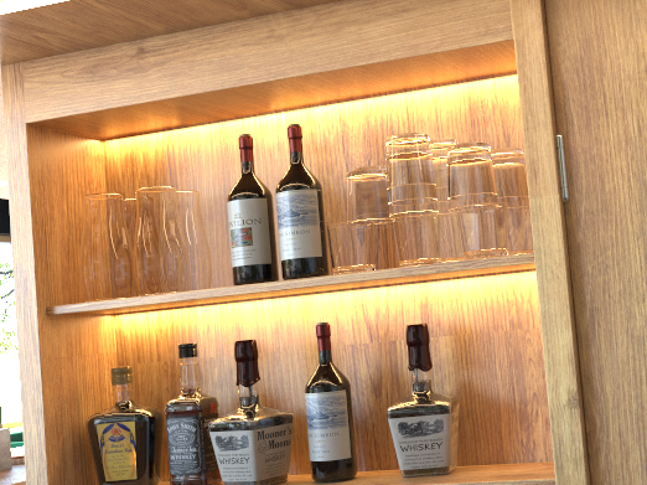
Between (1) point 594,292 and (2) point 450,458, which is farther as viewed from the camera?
(2) point 450,458

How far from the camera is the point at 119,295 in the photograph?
2218 millimetres

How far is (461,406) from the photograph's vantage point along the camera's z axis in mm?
2106

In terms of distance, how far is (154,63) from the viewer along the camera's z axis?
2154 mm

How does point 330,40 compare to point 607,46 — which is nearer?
point 607,46

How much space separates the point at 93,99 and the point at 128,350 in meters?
0.56

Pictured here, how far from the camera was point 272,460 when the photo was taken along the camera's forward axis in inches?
83.2

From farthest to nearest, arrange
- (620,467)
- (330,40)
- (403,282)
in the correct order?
(403,282) → (330,40) → (620,467)

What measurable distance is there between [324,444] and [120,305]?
0.48 m

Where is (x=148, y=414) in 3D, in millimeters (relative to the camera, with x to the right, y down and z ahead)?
(-341, 341, 2250)

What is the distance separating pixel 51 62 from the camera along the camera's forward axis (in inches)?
88.8

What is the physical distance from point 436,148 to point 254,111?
0.45 meters

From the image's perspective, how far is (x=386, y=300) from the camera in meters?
2.18

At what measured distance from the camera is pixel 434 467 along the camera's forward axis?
6.55ft

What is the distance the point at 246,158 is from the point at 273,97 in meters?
0.13

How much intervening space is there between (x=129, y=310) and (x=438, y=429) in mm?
743

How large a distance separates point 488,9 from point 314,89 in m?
0.42

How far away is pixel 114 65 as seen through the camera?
2.19 metres

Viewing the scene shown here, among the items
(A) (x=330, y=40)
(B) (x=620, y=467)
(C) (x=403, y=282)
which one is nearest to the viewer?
(B) (x=620, y=467)

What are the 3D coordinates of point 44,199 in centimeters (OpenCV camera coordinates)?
(-55, -9, 230)

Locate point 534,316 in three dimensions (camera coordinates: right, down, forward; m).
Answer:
(0.40, 0.14, 2.05)

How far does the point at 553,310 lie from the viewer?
1.80 m

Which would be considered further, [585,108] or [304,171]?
[304,171]
